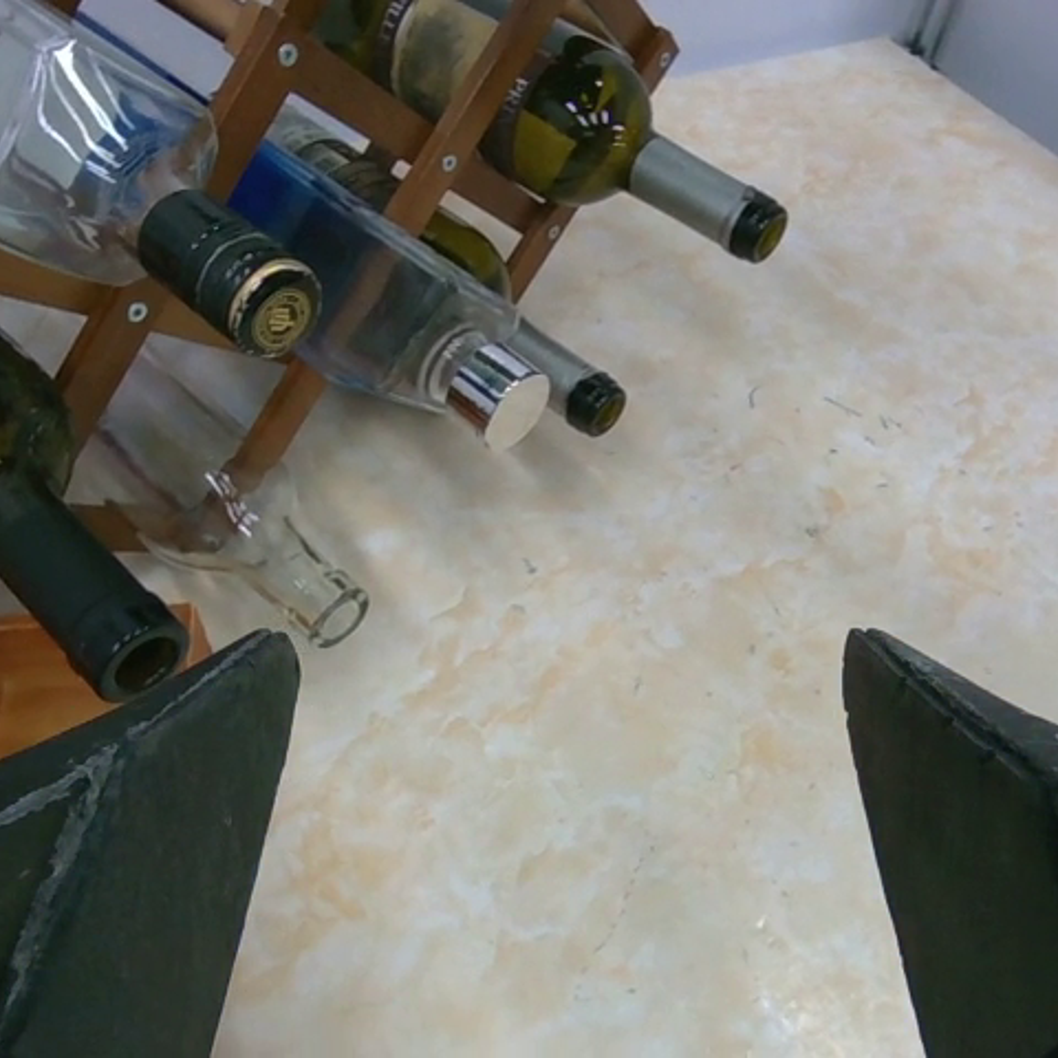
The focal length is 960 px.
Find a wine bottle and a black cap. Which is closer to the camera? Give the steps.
Wine bottle: pixel (574, 142), depth ≈ 43.2 cm
Black cap: pixel (210, 254), depth ≈ 25.1 cm
Comparison: 25.1 < 43.2
Closer: black cap
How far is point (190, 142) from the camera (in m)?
0.287
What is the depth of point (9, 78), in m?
0.261
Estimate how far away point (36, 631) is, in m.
0.391
